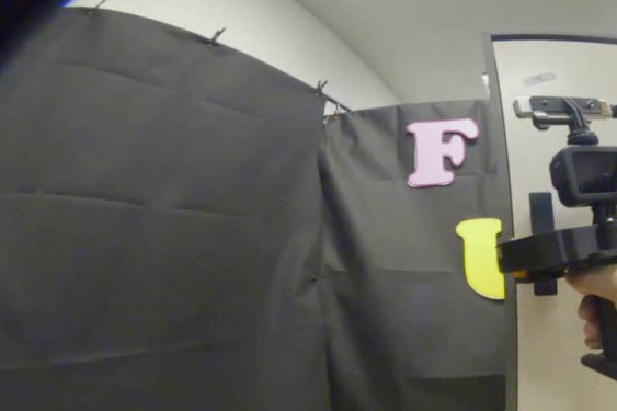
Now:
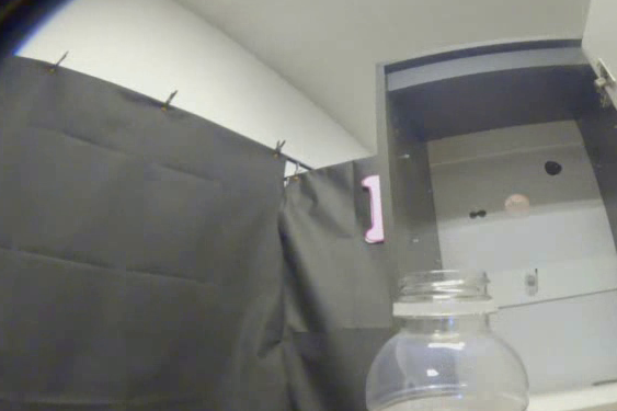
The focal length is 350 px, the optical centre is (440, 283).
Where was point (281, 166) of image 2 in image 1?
[321, 105]
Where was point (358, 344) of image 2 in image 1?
[397, 286]
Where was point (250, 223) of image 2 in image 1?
[291, 160]
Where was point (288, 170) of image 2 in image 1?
[328, 109]
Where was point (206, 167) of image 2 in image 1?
[249, 101]
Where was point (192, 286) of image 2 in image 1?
[233, 224]
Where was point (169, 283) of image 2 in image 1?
[210, 221]
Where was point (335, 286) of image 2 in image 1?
[376, 228]
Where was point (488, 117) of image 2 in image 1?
hidden
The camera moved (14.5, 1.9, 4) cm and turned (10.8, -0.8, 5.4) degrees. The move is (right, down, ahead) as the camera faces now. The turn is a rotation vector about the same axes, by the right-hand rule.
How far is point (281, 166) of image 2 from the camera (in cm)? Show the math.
In image 1: (321, 105)
Lens distortion: too large to triangulate
Depth: about 133.2 cm
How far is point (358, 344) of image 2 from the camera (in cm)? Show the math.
In image 1: (397, 286)
Lens distortion: too large to triangulate
Depth: about 107.6 cm
